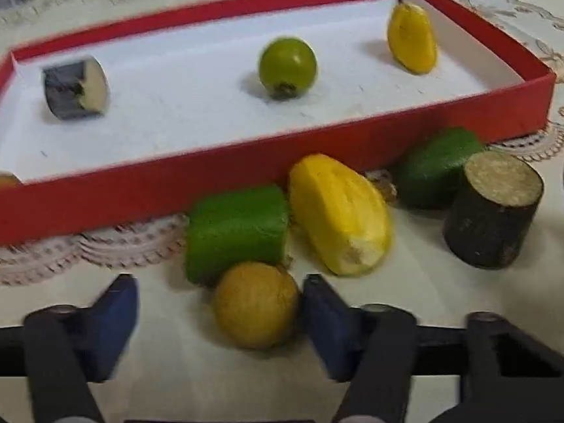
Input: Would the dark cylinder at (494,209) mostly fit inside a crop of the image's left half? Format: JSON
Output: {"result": "no"}
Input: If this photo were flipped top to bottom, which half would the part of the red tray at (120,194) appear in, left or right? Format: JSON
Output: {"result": "left"}
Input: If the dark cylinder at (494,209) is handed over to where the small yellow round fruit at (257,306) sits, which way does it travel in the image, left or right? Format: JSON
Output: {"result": "left"}
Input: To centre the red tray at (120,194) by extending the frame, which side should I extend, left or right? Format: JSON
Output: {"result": "left"}
